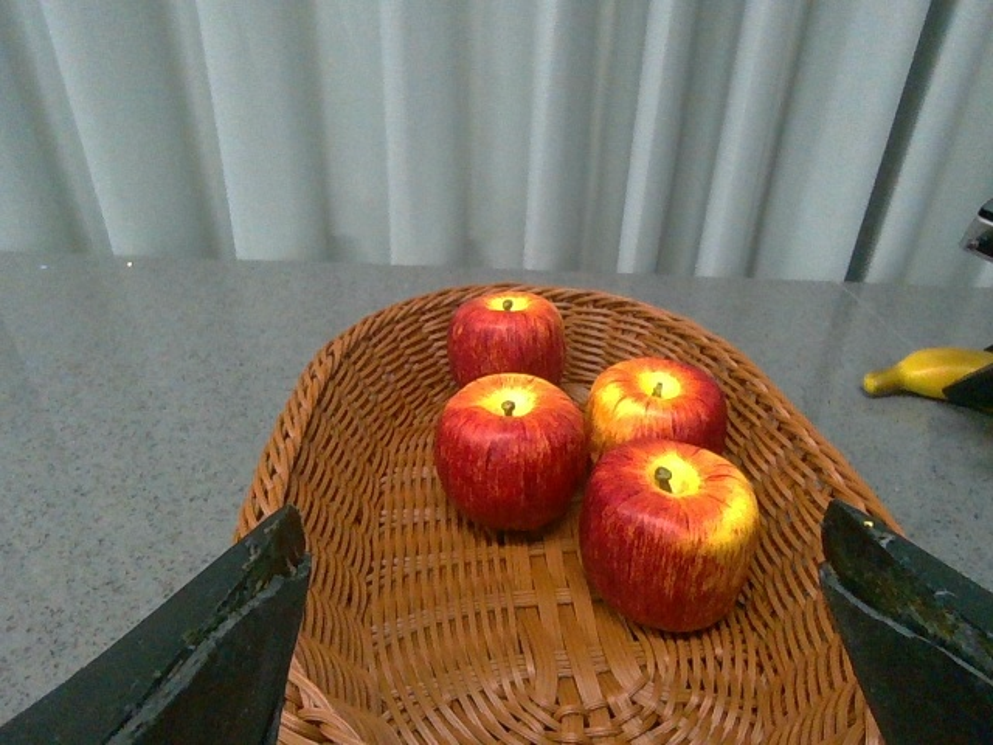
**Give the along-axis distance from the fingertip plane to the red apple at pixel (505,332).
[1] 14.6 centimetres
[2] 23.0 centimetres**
2

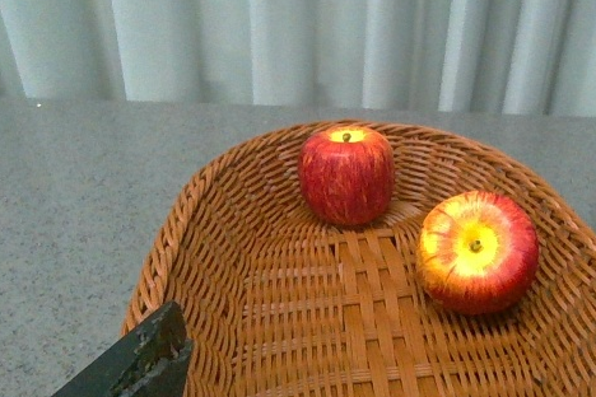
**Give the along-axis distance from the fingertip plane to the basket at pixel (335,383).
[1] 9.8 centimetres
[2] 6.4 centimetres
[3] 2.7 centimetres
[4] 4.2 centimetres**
1

